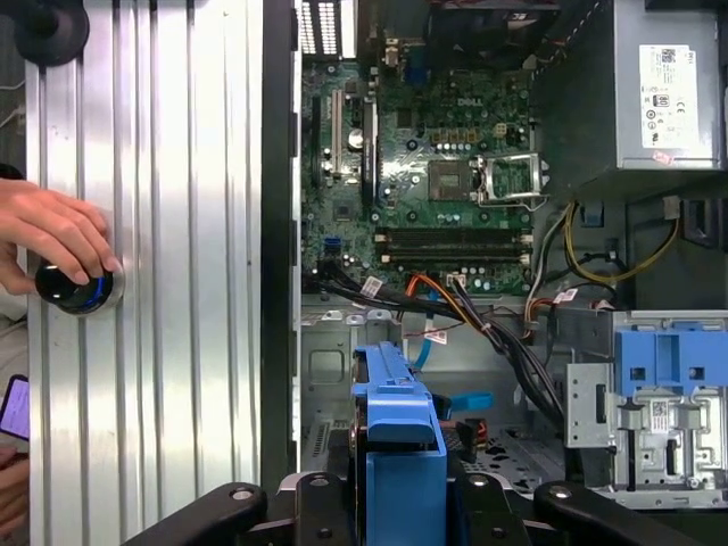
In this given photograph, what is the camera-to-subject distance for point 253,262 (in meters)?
0.483

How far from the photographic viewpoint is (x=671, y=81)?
33.2 centimetres

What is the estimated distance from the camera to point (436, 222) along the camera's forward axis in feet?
1.529

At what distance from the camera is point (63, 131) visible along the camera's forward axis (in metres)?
0.479

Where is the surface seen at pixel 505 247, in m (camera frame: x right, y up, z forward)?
(0.148, 0.031, 0.462)

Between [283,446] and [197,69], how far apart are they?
406mm

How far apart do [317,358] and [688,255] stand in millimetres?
350

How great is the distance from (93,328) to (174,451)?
15.6 centimetres

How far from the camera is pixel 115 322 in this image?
476 mm

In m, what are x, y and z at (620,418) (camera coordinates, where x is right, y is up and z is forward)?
(0.185, -0.100, 0.318)

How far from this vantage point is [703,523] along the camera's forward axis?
1.042 feet

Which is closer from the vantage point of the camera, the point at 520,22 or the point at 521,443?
the point at 520,22

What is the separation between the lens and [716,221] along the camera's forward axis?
0.329 metres

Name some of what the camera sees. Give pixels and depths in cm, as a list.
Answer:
- motherboard [445, 171]: 46.7 cm
- round knob [74, 290]: 42.5 cm

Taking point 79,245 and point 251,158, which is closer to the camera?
point 79,245

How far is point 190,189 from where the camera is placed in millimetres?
483

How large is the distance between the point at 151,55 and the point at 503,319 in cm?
47.2

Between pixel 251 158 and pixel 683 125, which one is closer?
pixel 683 125
